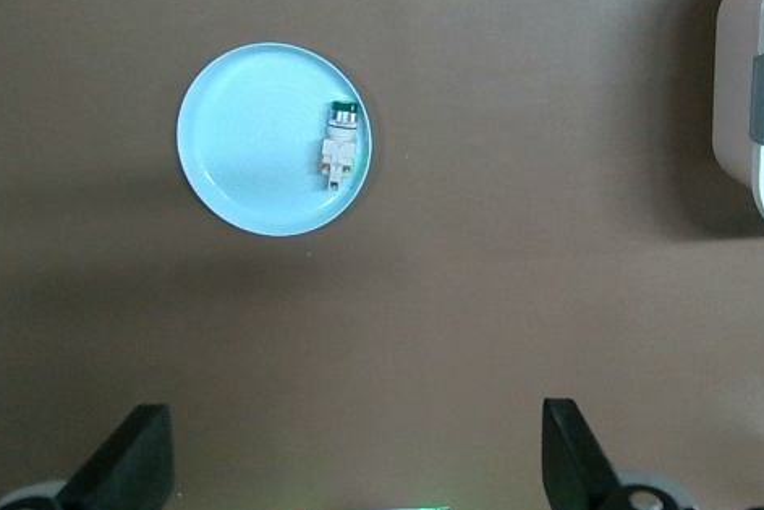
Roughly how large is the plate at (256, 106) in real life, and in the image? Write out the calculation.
True size: about 18.6 cm
Opposite edges: (204, 69), (343, 208)
Apparent size = sqrt((343 - 204)^2 + (208 - 69)^2) = 197 px
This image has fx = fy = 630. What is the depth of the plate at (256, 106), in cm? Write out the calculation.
Distance from the camera = focal length * true size / apparent size = 630 * 18.6 / 197 = 59.5 cm
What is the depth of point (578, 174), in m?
0.610
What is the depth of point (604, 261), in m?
0.630
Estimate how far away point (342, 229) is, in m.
0.629
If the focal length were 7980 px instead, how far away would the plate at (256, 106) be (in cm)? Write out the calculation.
Distance from the camera = focal length * true size / apparent size = 7980 * 18.6 / 197 = 753.4 cm
